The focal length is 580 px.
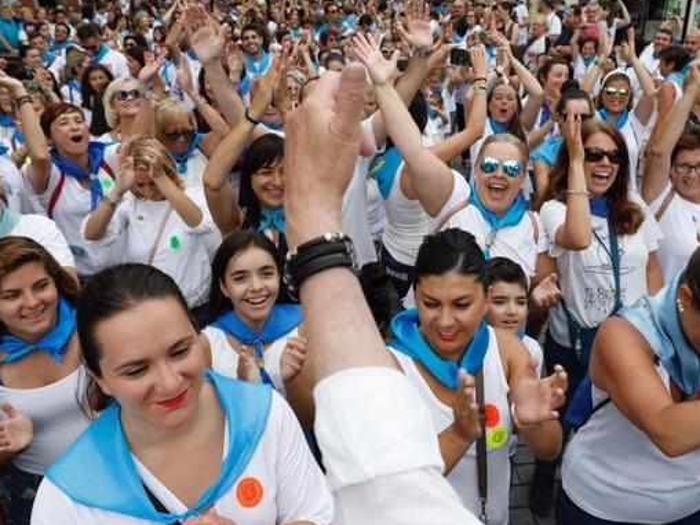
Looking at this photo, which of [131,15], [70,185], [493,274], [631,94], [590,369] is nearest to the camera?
[590,369]

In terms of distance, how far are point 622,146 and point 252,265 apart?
249 cm

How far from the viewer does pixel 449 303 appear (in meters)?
2.52

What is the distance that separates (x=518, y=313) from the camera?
128 inches

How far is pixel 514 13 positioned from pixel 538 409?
16133 millimetres

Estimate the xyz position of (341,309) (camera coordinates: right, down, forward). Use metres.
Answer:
(-0.01, 0.08, 1.01)

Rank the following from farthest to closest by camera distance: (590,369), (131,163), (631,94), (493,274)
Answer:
(631,94) > (131,163) > (493,274) > (590,369)

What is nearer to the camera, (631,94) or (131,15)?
(631,94)

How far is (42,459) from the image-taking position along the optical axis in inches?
113

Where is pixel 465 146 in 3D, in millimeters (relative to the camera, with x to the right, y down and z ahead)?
(901, -895, 4435)

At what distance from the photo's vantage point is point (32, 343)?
2.81 m

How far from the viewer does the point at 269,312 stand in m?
3.15

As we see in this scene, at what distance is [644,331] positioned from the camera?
202 cm

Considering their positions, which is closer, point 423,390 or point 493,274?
point 423,390

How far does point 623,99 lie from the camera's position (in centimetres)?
562

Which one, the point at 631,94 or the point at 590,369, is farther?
the point at 631,94

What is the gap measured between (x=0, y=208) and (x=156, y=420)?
2.43m

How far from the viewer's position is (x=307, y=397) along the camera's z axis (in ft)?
9.01

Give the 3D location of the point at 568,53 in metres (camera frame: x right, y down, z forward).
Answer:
(3.48, -3.33, 8.90)

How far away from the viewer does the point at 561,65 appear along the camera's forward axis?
647 centimetres

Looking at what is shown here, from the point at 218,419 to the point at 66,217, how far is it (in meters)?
3.29

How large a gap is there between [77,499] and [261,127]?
336 cm

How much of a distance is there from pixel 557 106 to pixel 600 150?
6.38ft
